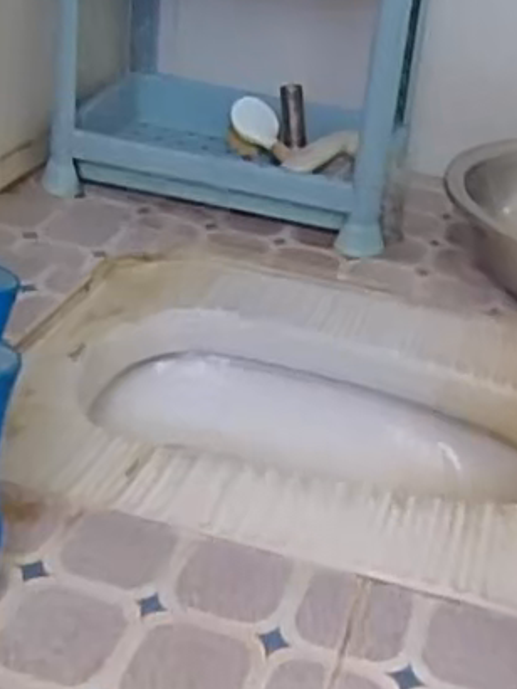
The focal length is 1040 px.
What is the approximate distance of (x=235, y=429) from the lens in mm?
961

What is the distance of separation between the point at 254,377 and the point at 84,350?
156 mm

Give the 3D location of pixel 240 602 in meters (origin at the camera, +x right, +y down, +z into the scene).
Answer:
(-0.009, 0.148, 0.644)

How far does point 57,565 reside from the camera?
0.66m

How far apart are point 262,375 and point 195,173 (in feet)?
0.82

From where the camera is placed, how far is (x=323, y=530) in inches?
28.02

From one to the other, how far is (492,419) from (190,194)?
418 millimetres

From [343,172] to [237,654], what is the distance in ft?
2.00

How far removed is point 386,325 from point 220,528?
0.31m

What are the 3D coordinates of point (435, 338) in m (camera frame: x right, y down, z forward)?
(0.159, -0.006, 0.935)

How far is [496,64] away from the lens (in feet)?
3.77

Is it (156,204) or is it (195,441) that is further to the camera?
(156,204)

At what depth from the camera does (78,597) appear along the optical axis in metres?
0.65

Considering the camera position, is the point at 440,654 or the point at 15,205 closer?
the point at 440,654

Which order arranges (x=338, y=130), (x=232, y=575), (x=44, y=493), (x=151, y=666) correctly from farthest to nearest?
1. (x=338, y=130)
2. (x=44, y=493)
3. (x=232, y=575)
4. (x=151, y=666)

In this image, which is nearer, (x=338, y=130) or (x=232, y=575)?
(x=232, y=575)

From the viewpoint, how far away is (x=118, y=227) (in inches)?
42.80

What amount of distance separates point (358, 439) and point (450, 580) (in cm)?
27.1

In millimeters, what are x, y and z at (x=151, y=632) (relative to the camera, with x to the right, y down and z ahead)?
(-59, 158, 622)

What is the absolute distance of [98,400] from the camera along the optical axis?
923 mm

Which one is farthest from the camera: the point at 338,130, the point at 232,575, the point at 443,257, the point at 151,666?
the point at 338,130

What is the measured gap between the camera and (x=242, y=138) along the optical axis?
1.26 m

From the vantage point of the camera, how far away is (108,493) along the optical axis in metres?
0.74
